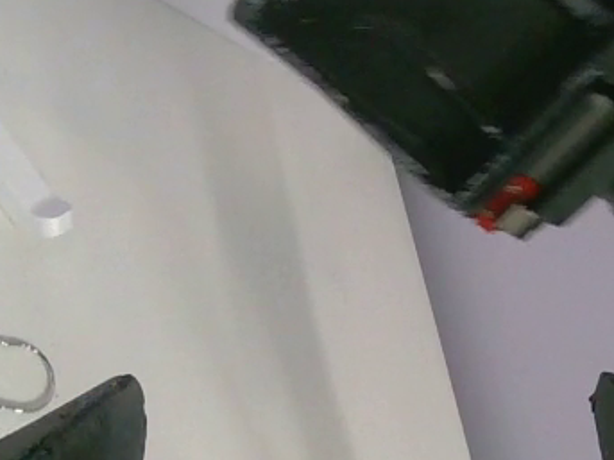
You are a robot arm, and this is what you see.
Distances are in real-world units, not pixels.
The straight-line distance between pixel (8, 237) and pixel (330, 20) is 41 cm.
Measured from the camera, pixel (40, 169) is 59 cm away.
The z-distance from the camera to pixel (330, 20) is 20 cm.
